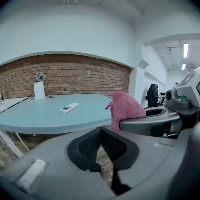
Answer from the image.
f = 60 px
Which is more close to camera, the remote control @ (69, 108) or the cloth @ (126, 109)?
Answer: The cloth.
Compare the depth of pixel (135, 81) and pixel (93, 74). Which is farther?
Answer: Pixel (135, 81).
What distance separates pixel (127, 100) from the camera?
Answer: 11.2 centimeters.
What depth does the camera see pixel (54, 129) at?
Answer: 22.1 centimeters.
Measure how far the remote control @ (69, 108) and the cloth @ (126, 109) are from each other.
Answer: 38.3 centimeters.
